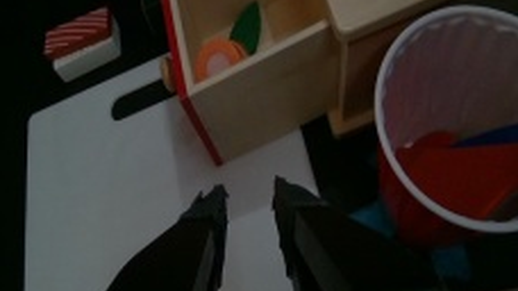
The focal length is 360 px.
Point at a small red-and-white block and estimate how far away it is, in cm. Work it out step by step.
Pixel: (87, 42)
Opposite edges: (53, 59), (116, 27)
Size in the image = √((116 - 53)² + (59 - 27)²) = 71 px
Real size ≈ 7.4 cm
Depth = focal length × real size / size in the image = 360 × 7.4 / 71 = 37.5 cm
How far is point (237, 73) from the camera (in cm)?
23.8
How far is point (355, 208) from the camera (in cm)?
27.6
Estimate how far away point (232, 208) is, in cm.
30.1
